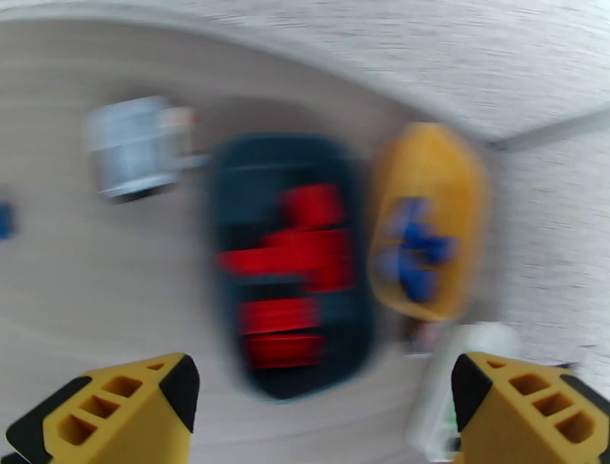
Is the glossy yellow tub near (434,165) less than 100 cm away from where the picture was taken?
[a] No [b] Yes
[b]
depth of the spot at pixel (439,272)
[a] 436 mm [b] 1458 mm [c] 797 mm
[a]
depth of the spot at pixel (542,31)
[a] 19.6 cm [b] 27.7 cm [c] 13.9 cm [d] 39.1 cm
[b]
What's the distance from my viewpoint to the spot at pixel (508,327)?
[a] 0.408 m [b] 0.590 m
[b]
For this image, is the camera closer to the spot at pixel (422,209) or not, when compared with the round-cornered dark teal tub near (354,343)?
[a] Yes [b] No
[b]
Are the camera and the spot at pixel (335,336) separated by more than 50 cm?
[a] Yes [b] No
[b]
